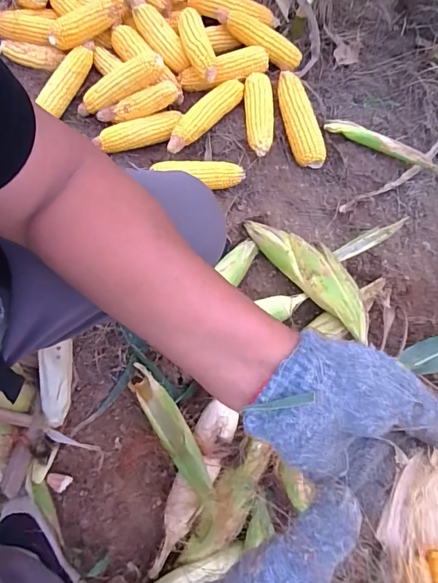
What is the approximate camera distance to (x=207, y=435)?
66.1 cm

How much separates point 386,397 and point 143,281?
0.527 ft

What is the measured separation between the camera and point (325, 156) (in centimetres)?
84.1

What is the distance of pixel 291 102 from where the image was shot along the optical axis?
81.2 centimetres

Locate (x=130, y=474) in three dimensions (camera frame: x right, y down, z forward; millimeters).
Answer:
(-154, 303, 707)

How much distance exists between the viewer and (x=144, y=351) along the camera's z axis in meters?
0.736

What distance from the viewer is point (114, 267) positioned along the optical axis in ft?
0.896

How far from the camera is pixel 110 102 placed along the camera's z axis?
2.613ft

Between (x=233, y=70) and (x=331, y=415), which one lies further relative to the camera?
(x=233, y=70)

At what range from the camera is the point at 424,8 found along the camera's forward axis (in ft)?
3.026

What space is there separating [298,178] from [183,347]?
2.186 feet

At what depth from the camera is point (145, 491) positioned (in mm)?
703

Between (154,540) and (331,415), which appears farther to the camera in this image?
(154,540)

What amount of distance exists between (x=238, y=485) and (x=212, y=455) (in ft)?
0.173

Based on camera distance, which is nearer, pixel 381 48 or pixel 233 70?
pixel 233 70

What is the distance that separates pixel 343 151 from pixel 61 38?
640 millimetres

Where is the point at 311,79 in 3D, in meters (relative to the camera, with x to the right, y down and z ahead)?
(0.200, -0.472, 0.891)

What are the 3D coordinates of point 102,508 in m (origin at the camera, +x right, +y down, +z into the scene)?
(-0.193, 0.348, 0.682)

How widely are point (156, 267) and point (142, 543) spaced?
59.0 centimetres

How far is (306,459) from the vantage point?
0.265 metres

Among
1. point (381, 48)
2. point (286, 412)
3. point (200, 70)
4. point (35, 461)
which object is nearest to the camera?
point (286, 412)

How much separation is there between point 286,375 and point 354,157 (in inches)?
28.67

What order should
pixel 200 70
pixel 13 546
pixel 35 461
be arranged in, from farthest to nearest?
pixel 200 70
pixel 35 461
pixel 13 546
